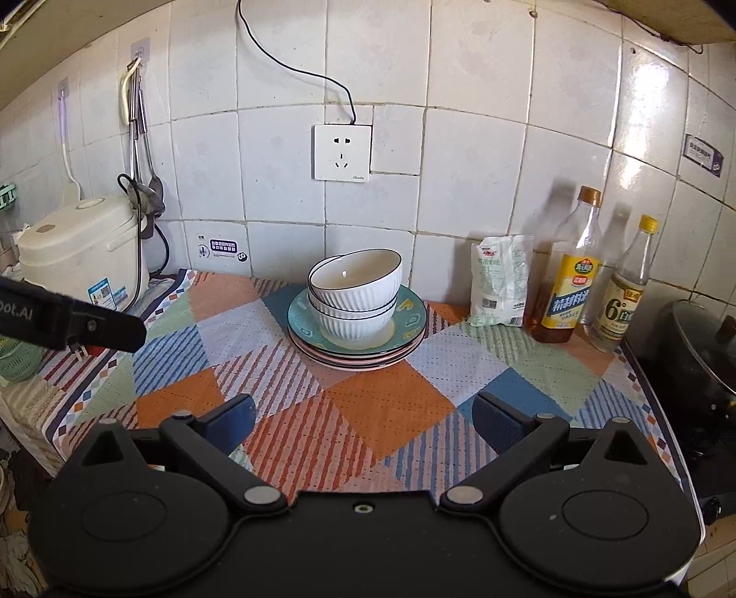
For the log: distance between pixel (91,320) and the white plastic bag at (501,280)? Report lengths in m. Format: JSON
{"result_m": 0.509}
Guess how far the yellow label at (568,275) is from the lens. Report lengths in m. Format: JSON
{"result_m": 0.440}
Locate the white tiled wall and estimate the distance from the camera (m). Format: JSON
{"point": [483, 183], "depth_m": 0.465}
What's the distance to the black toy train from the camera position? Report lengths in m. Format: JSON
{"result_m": null}
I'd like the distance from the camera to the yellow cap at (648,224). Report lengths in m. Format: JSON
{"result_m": 0.375}
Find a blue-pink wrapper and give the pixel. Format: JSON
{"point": null}
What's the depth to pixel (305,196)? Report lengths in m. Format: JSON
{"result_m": 0.532}
